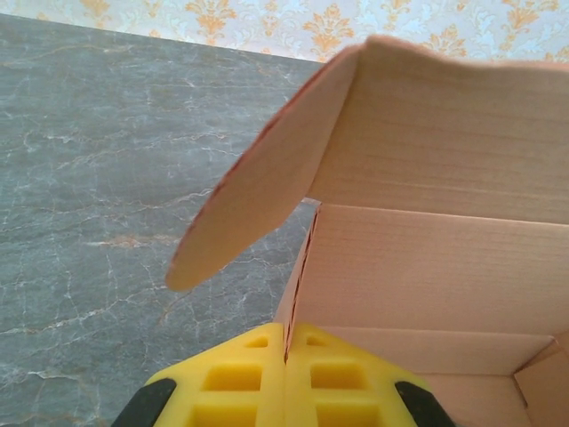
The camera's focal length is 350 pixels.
As far as I can tell, pixel (497, 124) is 6 cm from the camera.
The camera sees pixel (519, 162) at a depth of 7 cm.
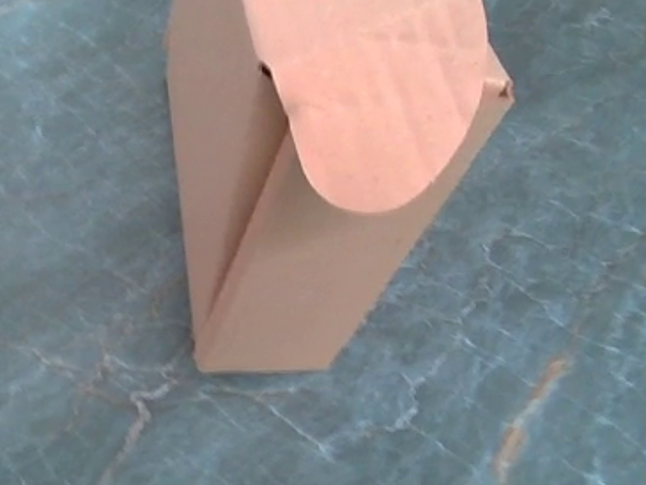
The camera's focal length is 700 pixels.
As far as I can tell, pixel (515, 117) is 31 cm from the camera.
The camera sees pixel (213, 384) at a depth of 20 cm.
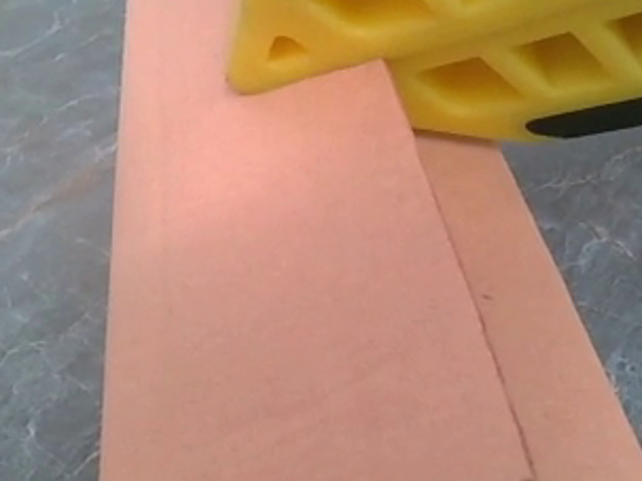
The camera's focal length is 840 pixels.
As far as I can tell, pixel (123, 193) is 11 cm from the camera.
The camera sees pixel (151, 113) at a depth of 11 cm.
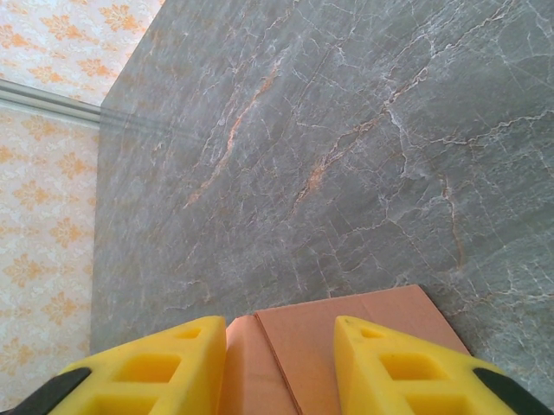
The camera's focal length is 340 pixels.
As far as I can tell, pixel (44, 169) is 66 cm from the camera.
The camera sees pixel (317, 220) at a depth of 22 cm.
